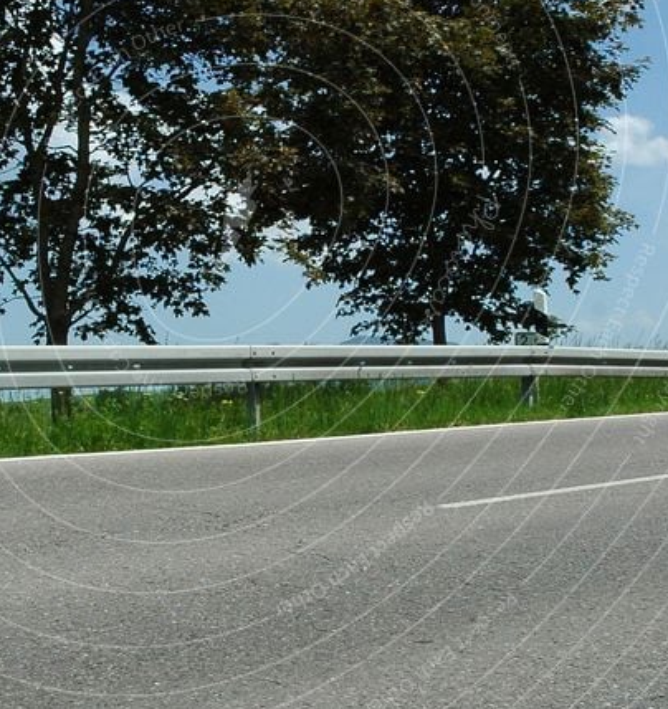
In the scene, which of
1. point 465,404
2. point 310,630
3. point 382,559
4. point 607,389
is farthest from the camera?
point 607,389

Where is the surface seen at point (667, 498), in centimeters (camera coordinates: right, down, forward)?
(223, 96, 967)

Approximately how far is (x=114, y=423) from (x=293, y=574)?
6.31 metres

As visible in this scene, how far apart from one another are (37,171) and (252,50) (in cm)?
359

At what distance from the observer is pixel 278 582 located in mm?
6727

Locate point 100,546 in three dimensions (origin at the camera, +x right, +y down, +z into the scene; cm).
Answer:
(-126, 103, 754)

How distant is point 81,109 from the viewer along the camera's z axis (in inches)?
769

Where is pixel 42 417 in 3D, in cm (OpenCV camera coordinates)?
(-266, 58, 1272)

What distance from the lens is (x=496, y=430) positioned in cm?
1437

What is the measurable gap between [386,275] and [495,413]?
14.0 m

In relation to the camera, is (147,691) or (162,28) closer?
(147,691)

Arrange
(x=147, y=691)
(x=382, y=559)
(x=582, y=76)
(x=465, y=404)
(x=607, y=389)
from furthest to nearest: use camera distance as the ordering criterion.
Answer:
1. (x=582, y=76)
2. (x=607, y=389)
3. (x=465, y=404)
4. (x=382, y=559)
5. (x=147, y=691)

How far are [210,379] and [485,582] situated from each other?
7605 millimetres

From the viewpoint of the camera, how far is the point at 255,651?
18.0 feet

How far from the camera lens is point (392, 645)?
18.5ft

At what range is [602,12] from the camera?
30308 mm

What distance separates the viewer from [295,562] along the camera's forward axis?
23.6 ft

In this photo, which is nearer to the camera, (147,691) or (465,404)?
(147,691)

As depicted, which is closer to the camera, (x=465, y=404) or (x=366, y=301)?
(x=465, y=404)

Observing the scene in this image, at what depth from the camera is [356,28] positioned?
72.0ft

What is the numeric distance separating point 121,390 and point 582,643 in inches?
343

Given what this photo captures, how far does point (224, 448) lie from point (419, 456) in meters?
1.72

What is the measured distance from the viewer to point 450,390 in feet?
56.2
